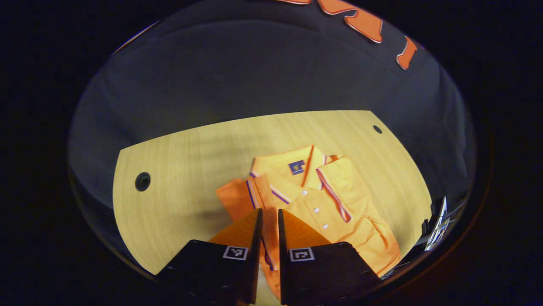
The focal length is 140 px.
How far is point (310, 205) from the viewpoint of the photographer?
0.253m

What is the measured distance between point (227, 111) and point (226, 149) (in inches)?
5.02

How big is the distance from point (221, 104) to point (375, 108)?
31.05 inches

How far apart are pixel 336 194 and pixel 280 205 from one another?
130 mm

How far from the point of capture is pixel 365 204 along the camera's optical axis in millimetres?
257

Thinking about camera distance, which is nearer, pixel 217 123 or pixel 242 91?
pixel 242 91

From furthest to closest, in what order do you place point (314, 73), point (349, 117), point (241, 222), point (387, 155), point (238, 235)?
point (349, 117)
point (387, 155)
point (314, 73)
point (241, 222)
point (238, 235)

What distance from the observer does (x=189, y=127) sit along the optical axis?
1.118 ft

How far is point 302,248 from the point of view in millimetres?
65

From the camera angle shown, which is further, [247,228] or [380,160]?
[380,160]

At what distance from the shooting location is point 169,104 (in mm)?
239

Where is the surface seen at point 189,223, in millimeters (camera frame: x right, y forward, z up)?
(-161, 202, -153)

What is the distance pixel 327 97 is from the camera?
1.368 feet

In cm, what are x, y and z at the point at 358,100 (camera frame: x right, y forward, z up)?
(39.1, 46.8, 27.8)

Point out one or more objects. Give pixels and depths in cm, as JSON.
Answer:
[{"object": "collar", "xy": [292, 168], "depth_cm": 30.7}, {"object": "desk", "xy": [177, 170], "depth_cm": 26.9}, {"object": "sleeve", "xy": [237, 199], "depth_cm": 24.4}, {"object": "orange shirt", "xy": [335, 212], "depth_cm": 24.5}]

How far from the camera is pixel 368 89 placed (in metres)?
0.392

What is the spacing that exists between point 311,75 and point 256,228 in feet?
1.356

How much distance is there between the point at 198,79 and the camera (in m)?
0.221
